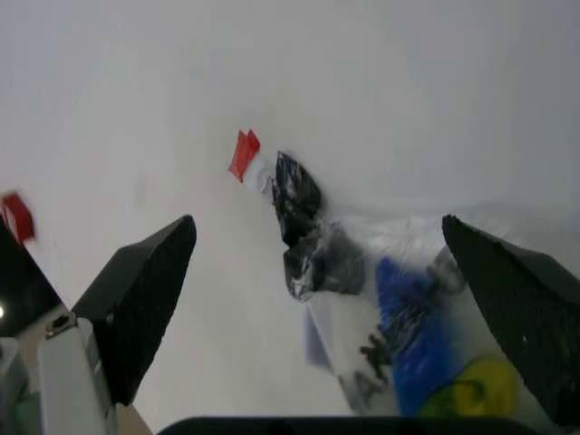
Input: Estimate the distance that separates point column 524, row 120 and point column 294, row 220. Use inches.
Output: 8.8 in.
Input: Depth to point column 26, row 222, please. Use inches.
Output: 34.5 in.
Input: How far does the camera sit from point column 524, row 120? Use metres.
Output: 0.231 m.
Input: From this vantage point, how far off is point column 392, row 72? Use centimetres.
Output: 27.2 cm.
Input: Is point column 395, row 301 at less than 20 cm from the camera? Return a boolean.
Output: False
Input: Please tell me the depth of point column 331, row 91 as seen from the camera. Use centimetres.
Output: 30.8 cm.
